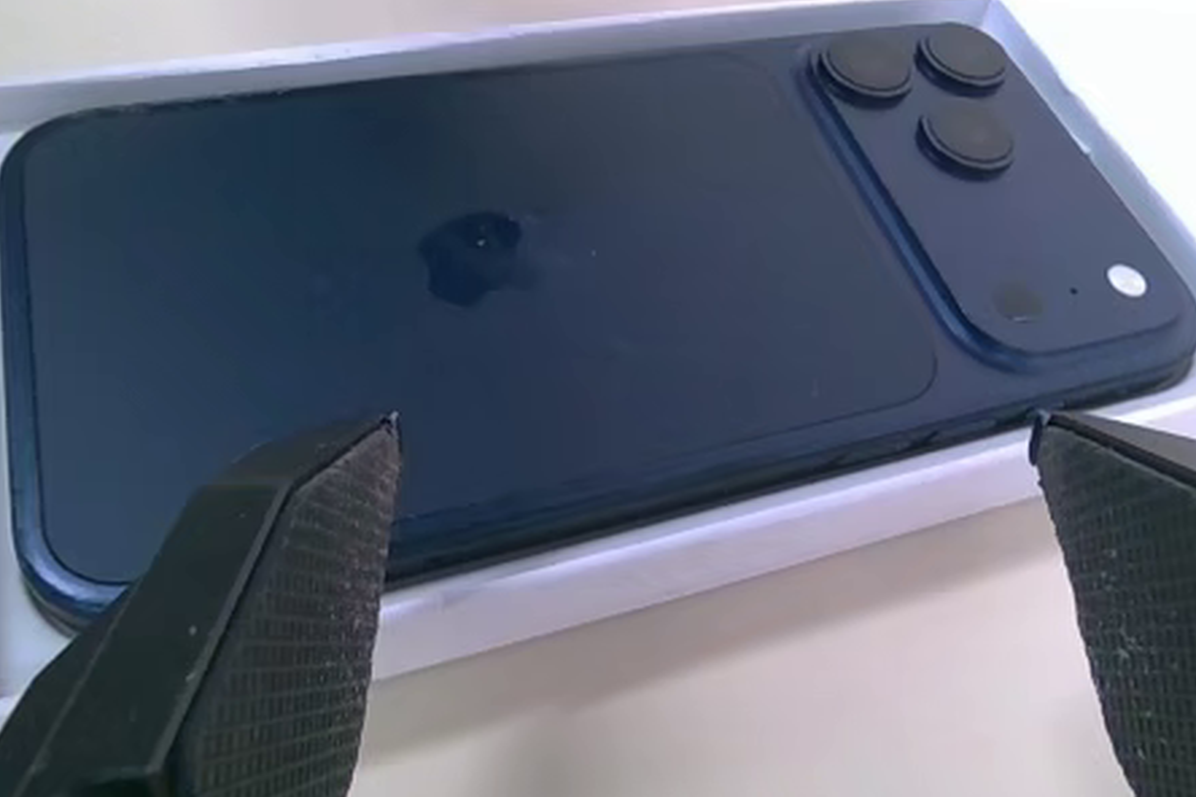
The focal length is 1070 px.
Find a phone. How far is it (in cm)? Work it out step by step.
Position in the image: (634, 289)
Edge pixels: (5, 378), (1146, 236)
Apparent span = √((1146 − 5)² + (378 − 236)²) = 1150 px
Actual span ≈ 16.6 cm
Depth = focal length × actual span / apparent span = 1070 × 16.6 / 1150 = 15.4 cm
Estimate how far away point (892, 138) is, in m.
0.176
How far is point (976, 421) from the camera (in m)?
0.142
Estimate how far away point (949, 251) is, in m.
0.162
